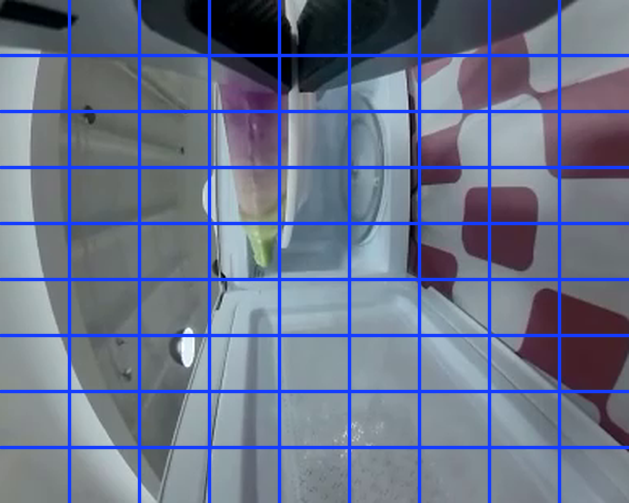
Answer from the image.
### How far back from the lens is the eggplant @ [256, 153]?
About 0.124 meters

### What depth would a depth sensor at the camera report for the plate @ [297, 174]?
About 0.122 meters

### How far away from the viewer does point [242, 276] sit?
About 0.282 meters

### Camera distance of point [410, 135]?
About 0.303 meters

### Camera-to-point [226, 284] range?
About 0.279 meters

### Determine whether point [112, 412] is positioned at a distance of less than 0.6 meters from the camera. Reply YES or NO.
NO

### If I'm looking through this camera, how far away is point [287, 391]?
About 0.157 meters

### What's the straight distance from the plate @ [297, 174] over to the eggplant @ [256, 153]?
About 0.027 meters

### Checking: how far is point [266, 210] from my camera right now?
About 0.136 meters

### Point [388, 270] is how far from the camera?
About 0.313 meters

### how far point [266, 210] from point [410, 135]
About 0.269 meters

